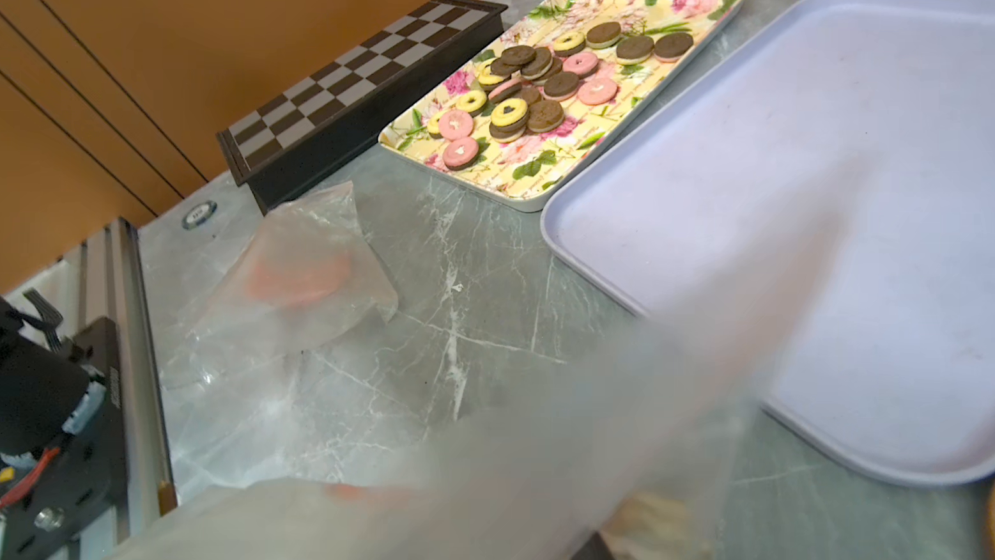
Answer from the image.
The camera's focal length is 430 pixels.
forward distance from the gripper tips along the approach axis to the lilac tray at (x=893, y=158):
0.18 metres
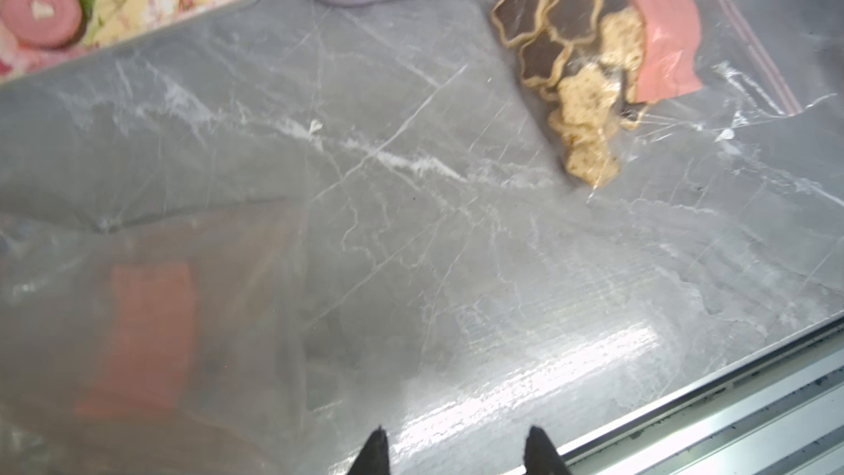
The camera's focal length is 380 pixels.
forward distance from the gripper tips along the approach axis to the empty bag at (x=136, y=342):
0.08 metres
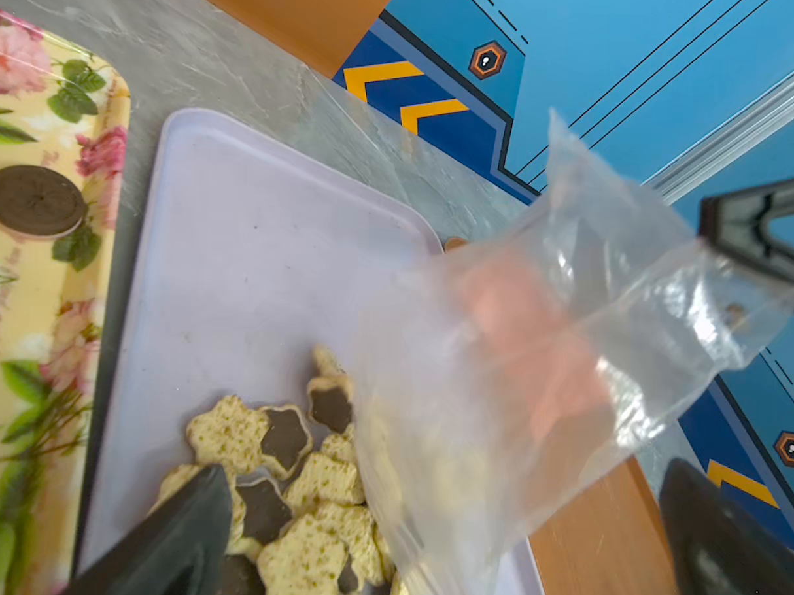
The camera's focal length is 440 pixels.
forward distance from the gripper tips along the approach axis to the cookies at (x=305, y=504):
0.05 metres
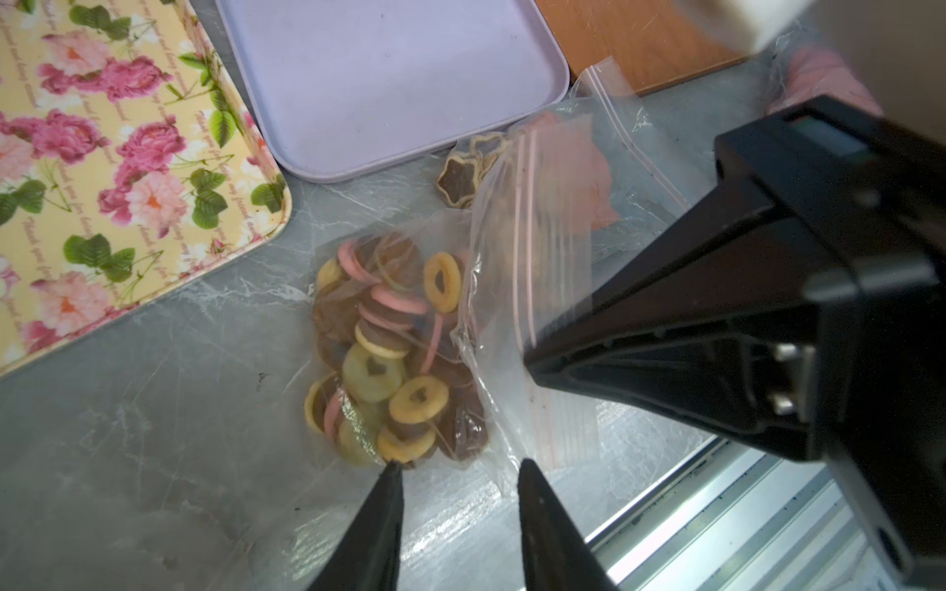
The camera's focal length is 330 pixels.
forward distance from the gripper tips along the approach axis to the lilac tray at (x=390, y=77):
0.21 metres
